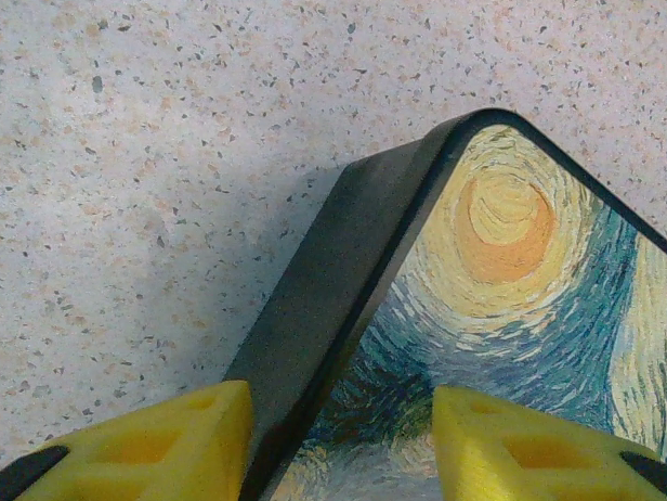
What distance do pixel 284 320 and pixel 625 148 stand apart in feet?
0.635

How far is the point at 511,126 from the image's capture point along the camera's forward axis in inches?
3.64

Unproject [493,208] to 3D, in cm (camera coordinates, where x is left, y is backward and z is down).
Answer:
(-3.5, -9.2, -0.9)

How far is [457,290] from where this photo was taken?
9.2 centimetres

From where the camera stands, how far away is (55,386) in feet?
0.484

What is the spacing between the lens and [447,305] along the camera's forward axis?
92 millimetres

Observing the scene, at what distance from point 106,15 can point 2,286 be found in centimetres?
9.8

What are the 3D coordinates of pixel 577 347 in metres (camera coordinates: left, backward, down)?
(-0.060, -0.102, 0.024)

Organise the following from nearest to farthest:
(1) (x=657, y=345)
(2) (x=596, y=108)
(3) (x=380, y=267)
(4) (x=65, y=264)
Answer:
(3) (x=380, y=267) < (1) (x=657, y=345) < (4) (x=65, y=264) < (2) (x=596, y=108)

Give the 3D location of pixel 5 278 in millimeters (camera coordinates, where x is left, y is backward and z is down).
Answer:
(110, -140, 9)

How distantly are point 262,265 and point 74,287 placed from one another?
0.066 m

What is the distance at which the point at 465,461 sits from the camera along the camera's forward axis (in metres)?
0.070

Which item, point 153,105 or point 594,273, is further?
point 153,105

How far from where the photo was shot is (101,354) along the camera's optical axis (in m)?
0.151

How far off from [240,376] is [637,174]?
216 mm

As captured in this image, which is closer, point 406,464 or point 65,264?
point 406,464

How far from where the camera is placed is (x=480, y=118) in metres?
0.090

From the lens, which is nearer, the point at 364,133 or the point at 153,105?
the point at 153,105

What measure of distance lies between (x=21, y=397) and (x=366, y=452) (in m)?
0.127

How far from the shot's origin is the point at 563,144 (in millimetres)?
199

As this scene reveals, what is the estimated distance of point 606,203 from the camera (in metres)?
0.099

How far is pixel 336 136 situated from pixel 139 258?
8.7cm

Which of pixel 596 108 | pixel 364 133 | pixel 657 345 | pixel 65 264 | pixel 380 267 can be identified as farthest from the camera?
pixel 596 108
